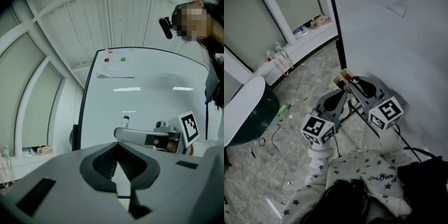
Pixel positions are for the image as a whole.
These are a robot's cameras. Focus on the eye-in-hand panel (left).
In this picture, how far from the camera is the whiteboard at (152, 96)? (Unit: millimeters) Just the number.
221
Of the surface at (108, 51) and the surface at (76, 126), which lies nearer to the camera?
surface at (76, 126)
From the whiteboard at (152, 96), how far is the surface at (71, 125)? (Unit: millimeters) Just the number.
2258
Work out how far the surface at (143, 90) is from the camera's viewpoint. (Unit: millimeters) Just the number.
235
Judge whether the surface at (115, 113) lies more than 400 mm away from the camera. Reply YES or NO.
NO
closer one? the surface at (148, 92) / the surface at (71, 125)
surface at (148, 92)
How far off is the surface at (119, 91) from whoever took this picture? (Unit: millimeters) Just the number.
259
Length of the straight line joining the surface at (119, 91) and the surface at (143, 90)? (Unit: millimeters) Just the number.
95
